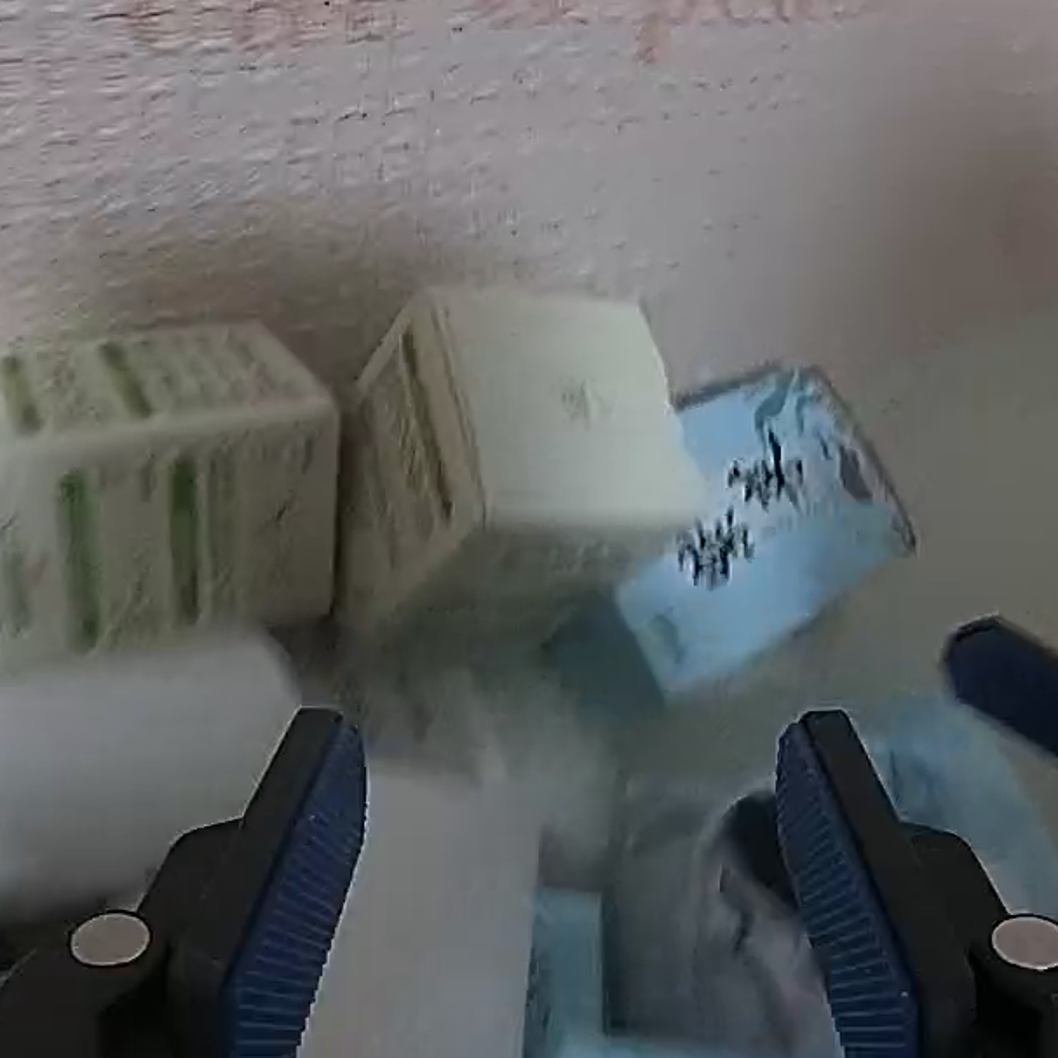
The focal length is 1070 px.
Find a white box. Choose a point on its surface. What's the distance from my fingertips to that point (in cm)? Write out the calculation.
Where the fingertips would meet: at (592, 729), depth ≈ 13.1 cm
White box: at (506, 438), depth ≈ 18.2 cm
Forward = object depth - fingertip depth = 18.2 - 13.1 = 5.1 cm
Right of the fingertips ≈ -1.5 cm
Down from the fingertips ≈ -3.7 cm
Distance = √(forward² + right² + down²) = √(5.1² + (-1.5)² + (-3.7)²) = 6.5 cm
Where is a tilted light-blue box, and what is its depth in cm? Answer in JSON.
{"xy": [766, 525], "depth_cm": 26.7}
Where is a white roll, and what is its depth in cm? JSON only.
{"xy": [33, 804], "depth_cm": 15.6}
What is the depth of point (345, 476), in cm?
21.4
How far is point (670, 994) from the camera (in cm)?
20.0
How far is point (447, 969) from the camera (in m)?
0.16
